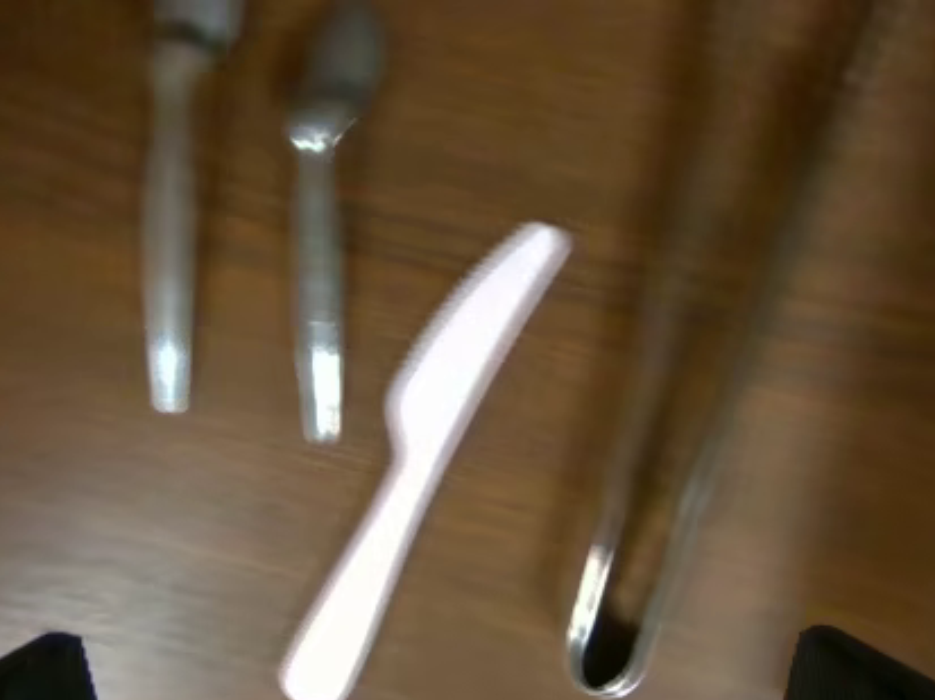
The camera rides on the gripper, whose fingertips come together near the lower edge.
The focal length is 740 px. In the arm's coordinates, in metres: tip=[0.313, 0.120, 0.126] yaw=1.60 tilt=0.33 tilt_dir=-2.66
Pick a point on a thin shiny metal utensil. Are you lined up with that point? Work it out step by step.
Thin shiny metal utensil: at (345, 64)
Where the gripper would land: (505, 448)
Offset right in the image: about -0.049 m
Offset up in the image: about 0.112 m
Image right, in the arm's axes = (cos(yaw), sin(yaw)) = (cos(1.60), sin(1.60)) = (-0.029, 1.000)
Image up, in the arm's axes = (-sin(yaw), cos(yaw)) = (-1.000, -0.029)
Move = offset right * image right + offset up * image up = -0.049 * (-0.029, 1.000) + 0.112 * (-1.000, -0.029) = (-0.111, -0.052) m
Goal = tip + move = (0.313, 0.120) + (-0.111, -0.052) = (0.202, 0.068) m
Distance to move = sqrt((-0.111)^2 + (-0.052)^2) = 0.123 m
Lined up (within 0.02 m)? 0.123 >= 0.02, so no
